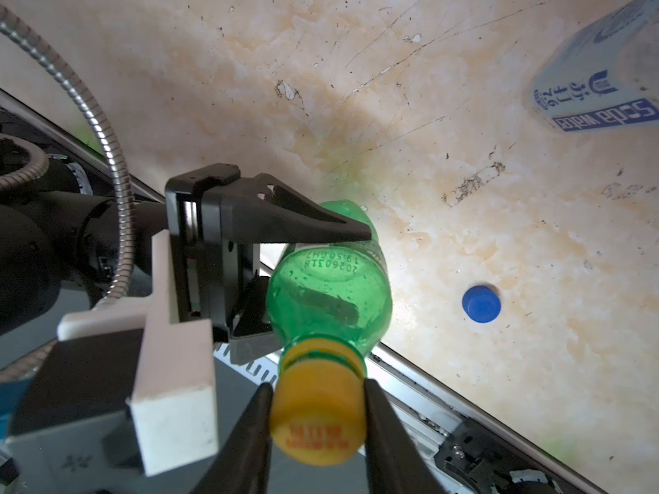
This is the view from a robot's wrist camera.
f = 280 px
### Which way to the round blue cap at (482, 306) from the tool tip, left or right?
right

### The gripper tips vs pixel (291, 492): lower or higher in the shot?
higher

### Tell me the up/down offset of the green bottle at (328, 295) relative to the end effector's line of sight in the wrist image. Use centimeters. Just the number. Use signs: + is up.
1.8

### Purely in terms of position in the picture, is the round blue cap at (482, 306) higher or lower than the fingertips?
higher

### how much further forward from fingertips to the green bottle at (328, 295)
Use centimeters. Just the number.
3.2

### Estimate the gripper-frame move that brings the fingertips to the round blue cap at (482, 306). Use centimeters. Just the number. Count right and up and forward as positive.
[15.8, -8.4, 15.5]

